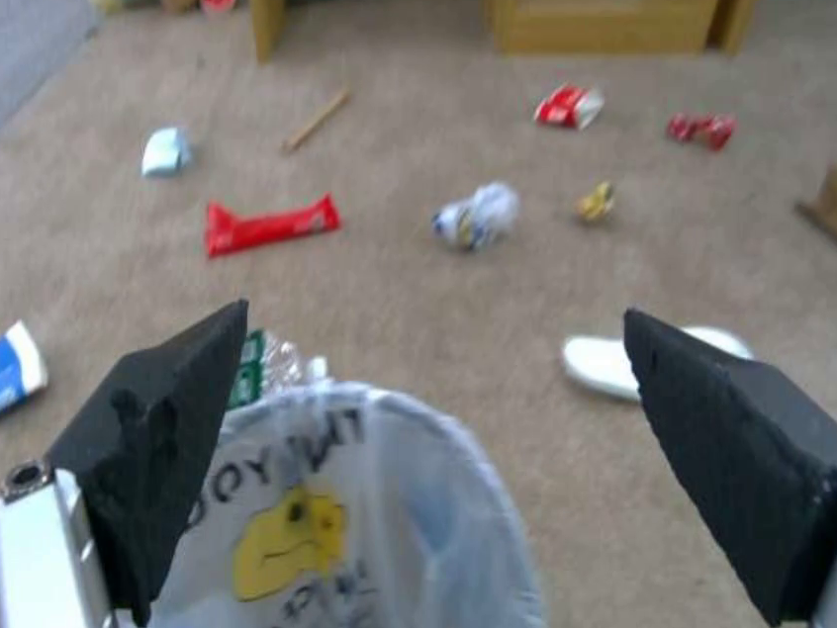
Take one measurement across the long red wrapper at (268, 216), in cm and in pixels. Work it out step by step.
Physical size ≈ 21.9 cm
Endpoints: (206, 231), (333, 202)
Size in the image = √((333 - 206)² + (231 - 202)²) = 130 px
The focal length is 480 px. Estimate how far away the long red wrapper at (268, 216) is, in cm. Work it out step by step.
Distance = focal length × physical size / size in the image = 480 × 21.9 / 130 = 80.9 cm
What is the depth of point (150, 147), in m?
0.98
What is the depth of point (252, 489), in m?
0.34
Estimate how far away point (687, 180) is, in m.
0.96
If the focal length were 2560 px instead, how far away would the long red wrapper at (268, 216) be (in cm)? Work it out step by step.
Distance = focal length × physical size / size in the image = 2560 × 21.9 / 130 = 431.3 cm
